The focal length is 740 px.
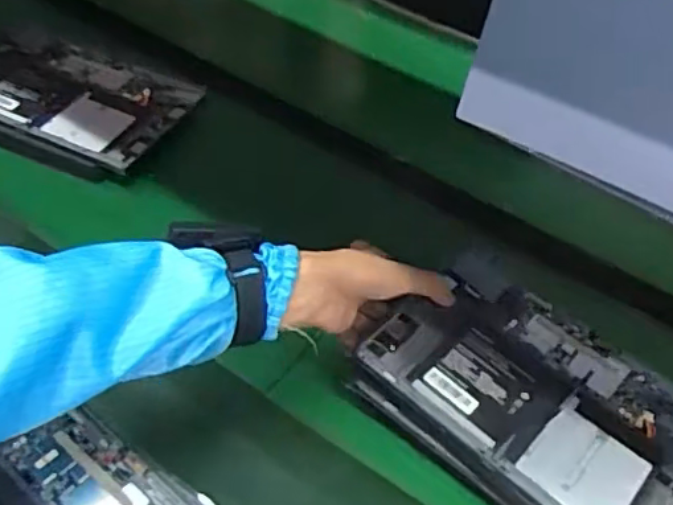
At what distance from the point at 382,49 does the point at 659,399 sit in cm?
64.4

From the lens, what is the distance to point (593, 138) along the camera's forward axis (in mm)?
653

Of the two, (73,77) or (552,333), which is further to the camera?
(73,77)

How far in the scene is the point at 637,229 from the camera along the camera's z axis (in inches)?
31.80

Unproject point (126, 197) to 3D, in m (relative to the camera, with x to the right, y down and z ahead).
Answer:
(-0.230, -0.060, 0.798)

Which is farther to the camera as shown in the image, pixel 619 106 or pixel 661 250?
pixel 661 250

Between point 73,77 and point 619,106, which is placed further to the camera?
point 73,77

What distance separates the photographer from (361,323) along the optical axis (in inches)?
25.24

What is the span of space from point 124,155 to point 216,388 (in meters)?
0.30

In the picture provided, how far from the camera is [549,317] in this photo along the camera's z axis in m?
0.62

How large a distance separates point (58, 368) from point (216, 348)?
0.365ft

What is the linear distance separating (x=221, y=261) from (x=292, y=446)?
165 mm

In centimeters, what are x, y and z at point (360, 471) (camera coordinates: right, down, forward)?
(1.8, 16.6, 56.0)

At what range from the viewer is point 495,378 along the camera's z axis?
57.1 centimetres

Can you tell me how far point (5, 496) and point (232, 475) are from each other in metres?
0.15

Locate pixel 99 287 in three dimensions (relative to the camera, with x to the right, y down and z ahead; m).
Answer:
(-0.143, 0.021, 0.442)

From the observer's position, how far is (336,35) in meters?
1.07

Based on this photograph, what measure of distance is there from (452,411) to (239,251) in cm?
19.7

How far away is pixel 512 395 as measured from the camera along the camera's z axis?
56.3 centimetres

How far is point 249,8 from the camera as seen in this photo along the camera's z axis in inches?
44.00

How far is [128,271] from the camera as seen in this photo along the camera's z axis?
0.46 metres

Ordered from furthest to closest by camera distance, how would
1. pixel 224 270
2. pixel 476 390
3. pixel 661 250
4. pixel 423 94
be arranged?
pixel 423 94 > pixel 661 250 > pixel 476 390 > pixel 224 270

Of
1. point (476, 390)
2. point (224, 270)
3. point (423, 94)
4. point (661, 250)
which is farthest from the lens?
point (423, 94)
